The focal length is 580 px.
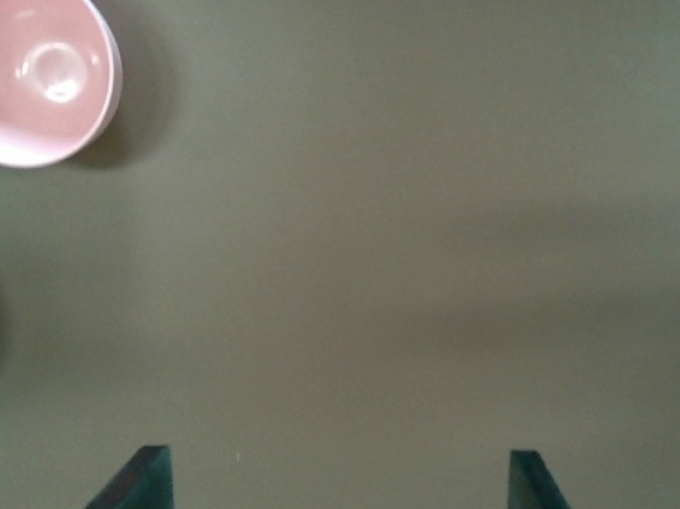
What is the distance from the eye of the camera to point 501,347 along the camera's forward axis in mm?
470

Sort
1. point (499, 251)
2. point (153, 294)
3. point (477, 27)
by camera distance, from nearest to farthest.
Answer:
point (477, 27), point (499, 251), point (153, 294)

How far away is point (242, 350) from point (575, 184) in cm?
30.2

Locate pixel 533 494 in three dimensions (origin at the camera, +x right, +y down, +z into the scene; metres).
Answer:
(0.042, 0.052, 0.120)

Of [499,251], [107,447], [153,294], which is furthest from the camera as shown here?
[107,447]

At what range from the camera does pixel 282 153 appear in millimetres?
453

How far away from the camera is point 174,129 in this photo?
1.498 feet

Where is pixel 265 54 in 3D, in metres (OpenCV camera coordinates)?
(-0.056, -0.152, 0.440)

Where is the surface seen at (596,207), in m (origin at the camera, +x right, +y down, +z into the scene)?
(0.204, -0.038, 0.442)

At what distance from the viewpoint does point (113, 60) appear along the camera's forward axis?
402 millimetres

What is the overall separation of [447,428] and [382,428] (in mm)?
56

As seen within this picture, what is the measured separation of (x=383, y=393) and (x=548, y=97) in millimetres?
274

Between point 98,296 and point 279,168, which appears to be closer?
point 279,168

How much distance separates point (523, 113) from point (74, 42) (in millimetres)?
340

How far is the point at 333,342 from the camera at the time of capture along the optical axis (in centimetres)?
47.9

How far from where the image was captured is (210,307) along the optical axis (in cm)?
48.2

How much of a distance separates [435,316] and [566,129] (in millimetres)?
180

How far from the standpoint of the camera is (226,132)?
1.488 feet

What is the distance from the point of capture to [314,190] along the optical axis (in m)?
0.455

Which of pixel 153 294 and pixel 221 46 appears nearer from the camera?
pixel 221 46

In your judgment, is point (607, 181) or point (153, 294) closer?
point (607, 181)

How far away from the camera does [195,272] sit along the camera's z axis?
0.478 m

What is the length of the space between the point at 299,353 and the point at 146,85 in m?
0.244
